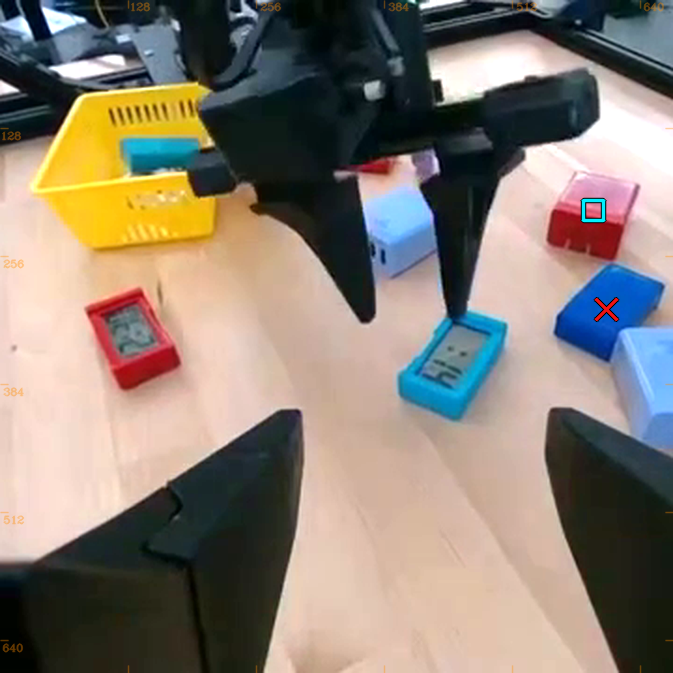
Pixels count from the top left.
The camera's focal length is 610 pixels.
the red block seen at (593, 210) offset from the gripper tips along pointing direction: 0.288 m
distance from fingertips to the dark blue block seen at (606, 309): 0.252 m
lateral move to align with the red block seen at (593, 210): right: 0.126 m
